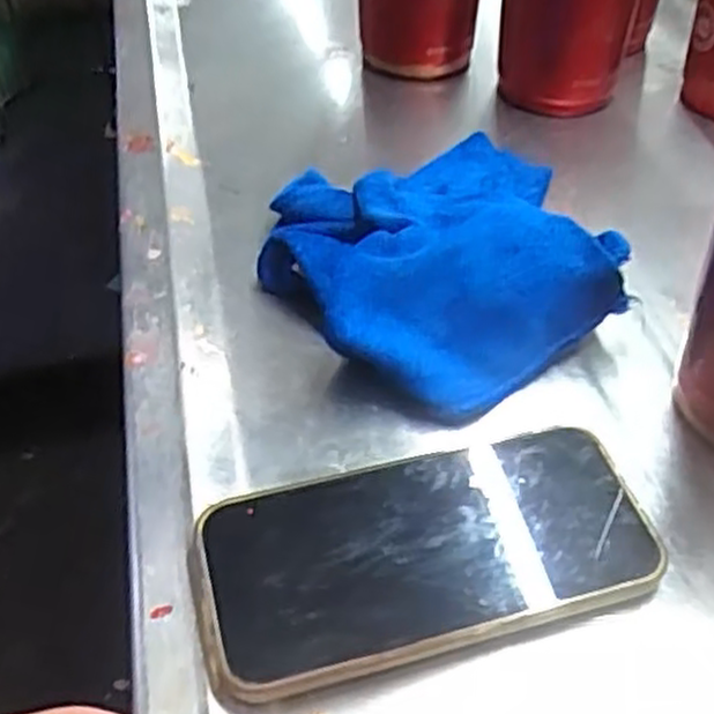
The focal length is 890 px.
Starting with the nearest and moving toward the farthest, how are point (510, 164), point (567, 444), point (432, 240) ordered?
point (567, 444) → point (432, 240) → point (510, 164)

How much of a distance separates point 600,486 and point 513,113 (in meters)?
0.303

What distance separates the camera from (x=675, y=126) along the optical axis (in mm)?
559

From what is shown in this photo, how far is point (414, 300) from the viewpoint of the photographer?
1.253ft

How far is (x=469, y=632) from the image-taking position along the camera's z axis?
0.294 m

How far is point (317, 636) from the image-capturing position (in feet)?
0.954

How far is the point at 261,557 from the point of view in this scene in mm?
315

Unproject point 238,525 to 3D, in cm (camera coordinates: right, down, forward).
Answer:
(-4.2, 6.1, 32.7)

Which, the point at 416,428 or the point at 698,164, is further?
the point at 698,164

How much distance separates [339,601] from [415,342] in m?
0.124

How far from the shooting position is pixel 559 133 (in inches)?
21.73

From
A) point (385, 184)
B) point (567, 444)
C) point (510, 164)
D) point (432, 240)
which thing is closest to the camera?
point (567, 444)

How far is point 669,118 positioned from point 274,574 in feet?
1.357

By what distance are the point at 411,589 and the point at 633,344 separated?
6.87 inches

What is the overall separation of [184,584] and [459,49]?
1.318ft

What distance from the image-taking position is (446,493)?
33.5 centimetres

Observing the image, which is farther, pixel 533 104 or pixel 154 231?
pixel 533 104

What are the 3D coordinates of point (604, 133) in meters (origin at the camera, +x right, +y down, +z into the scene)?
(0.154, -0.137, 0.546)

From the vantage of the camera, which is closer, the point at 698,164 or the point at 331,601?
the point at 331,601

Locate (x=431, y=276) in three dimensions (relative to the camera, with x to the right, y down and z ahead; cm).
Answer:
(3.3, -3.4, 38.3)

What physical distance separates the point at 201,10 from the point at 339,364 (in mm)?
1021

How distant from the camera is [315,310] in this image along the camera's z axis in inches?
16.58

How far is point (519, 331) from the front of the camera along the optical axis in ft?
1.264
